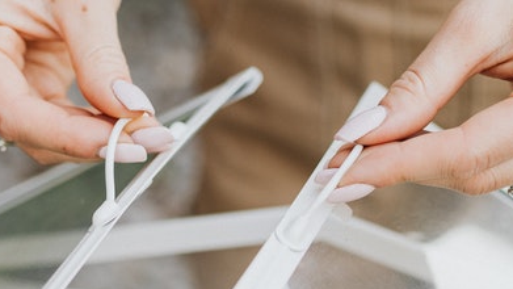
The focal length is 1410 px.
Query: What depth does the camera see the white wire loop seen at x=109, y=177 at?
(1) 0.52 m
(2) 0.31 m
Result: (1) 0.52 m
